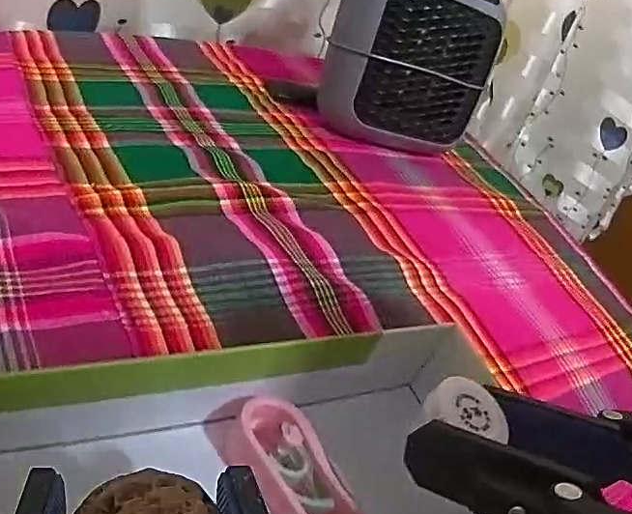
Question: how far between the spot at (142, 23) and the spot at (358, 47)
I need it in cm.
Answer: 20.0 cm

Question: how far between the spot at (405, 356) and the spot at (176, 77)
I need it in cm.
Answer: 25.5 cm

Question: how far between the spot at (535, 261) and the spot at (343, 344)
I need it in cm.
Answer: 23.6 cm

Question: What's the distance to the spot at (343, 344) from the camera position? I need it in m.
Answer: 0.183 m

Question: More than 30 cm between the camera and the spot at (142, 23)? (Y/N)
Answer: Y

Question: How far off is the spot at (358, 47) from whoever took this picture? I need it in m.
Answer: 0.351 m

